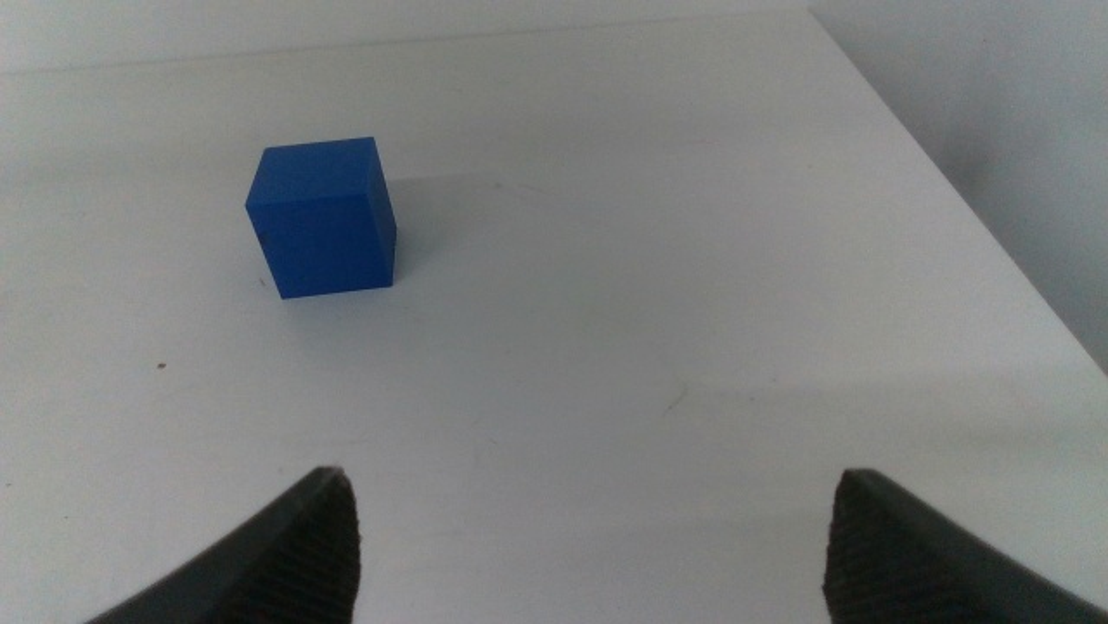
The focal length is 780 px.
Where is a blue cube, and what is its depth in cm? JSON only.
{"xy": [317, 201], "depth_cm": 33.6}
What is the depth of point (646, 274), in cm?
36.7
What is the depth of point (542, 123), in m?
0.486
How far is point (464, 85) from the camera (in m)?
0.535
